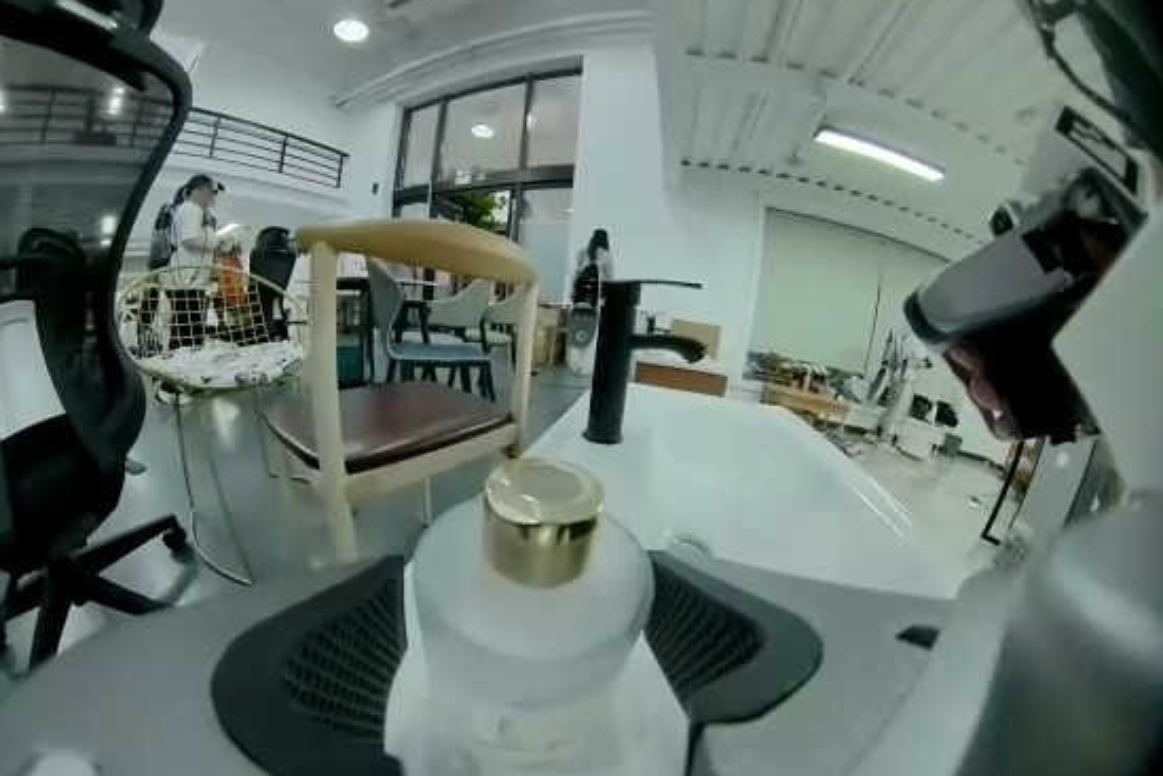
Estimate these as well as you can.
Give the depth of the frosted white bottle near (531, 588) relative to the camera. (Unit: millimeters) 62 millimeters.
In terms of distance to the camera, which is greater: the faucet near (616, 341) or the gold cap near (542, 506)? The faucet.
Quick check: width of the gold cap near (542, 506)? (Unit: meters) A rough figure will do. 0.02 meters.
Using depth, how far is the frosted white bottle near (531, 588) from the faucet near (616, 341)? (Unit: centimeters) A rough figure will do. 30 centimeters.
